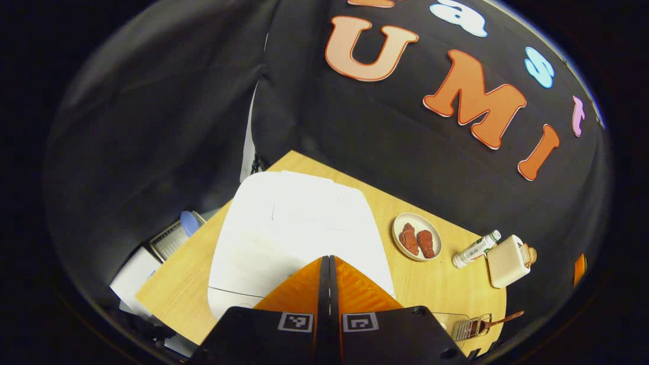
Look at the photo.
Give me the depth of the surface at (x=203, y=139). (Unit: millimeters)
Approximately 686 millimeters.

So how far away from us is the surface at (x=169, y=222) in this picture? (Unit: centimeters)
Close to 73.2 centimeters.

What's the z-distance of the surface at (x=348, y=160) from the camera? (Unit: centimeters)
80.2 centimeters from the camera.

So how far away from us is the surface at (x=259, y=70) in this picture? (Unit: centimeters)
Approximately 71.6 centimeters.

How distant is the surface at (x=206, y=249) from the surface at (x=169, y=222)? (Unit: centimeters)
Close to 65.6 centimeters.

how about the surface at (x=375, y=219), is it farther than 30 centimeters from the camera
Yes

